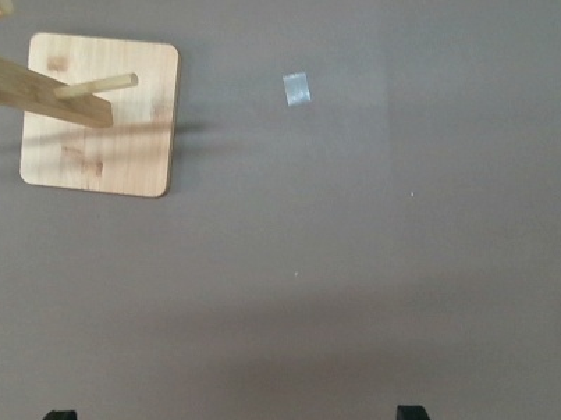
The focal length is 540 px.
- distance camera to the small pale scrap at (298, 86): 56.0cm
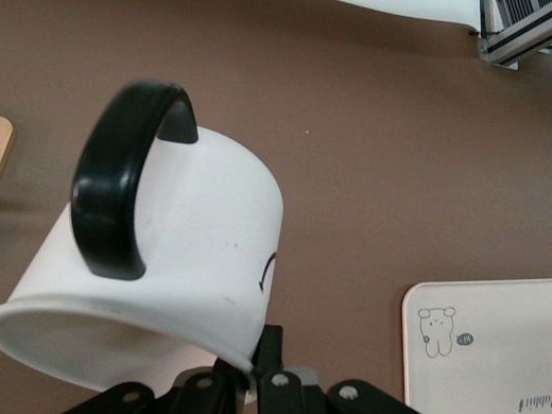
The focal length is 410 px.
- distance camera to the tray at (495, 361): 56.7cm
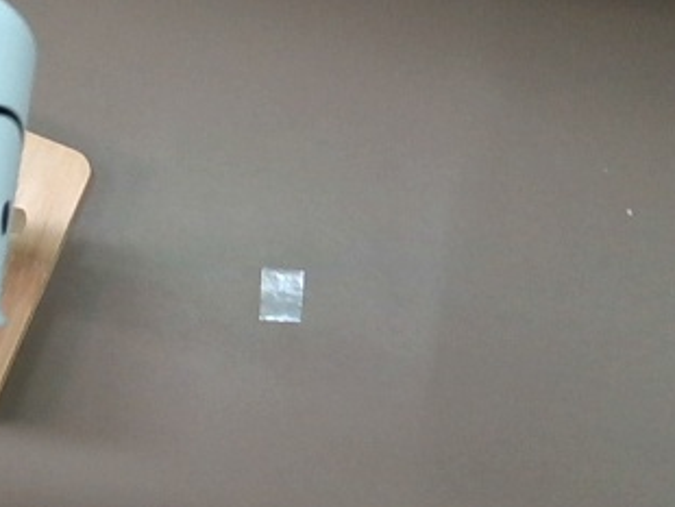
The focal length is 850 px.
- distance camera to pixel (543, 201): 51.7cm
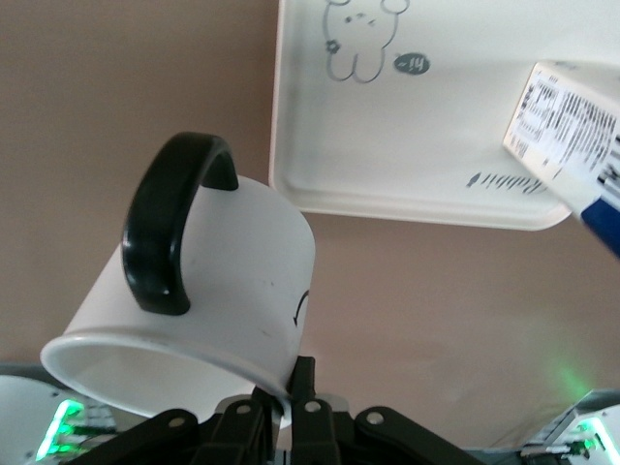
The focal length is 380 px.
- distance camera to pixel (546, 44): 28.0cm
